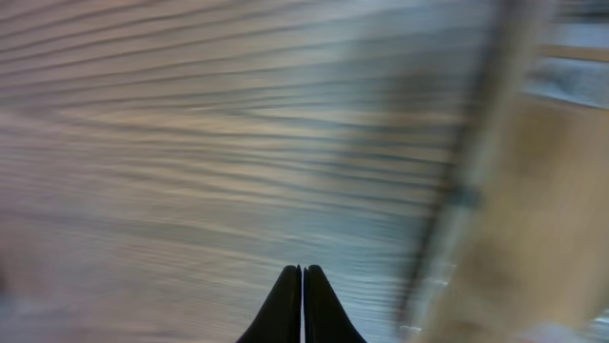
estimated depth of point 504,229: 146 mm
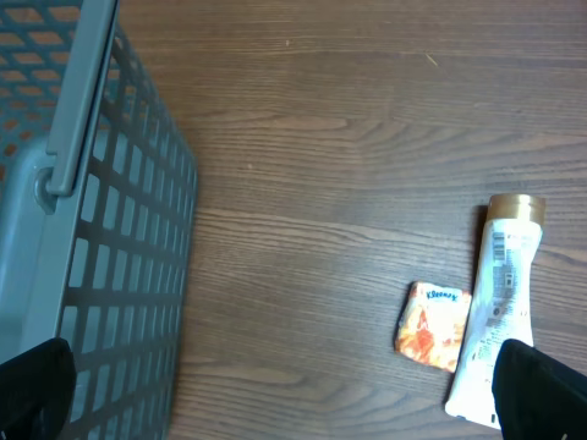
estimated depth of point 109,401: 267 mm
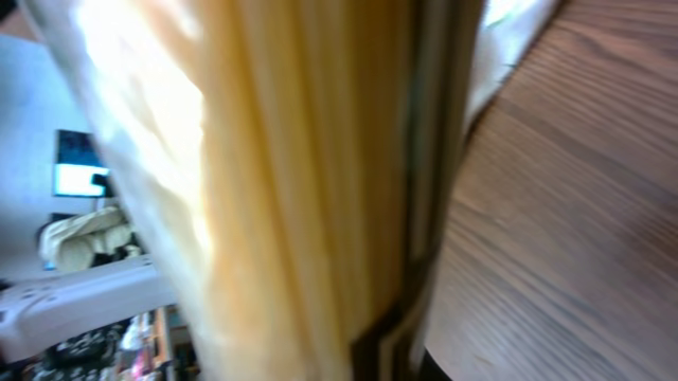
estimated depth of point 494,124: 314 mm
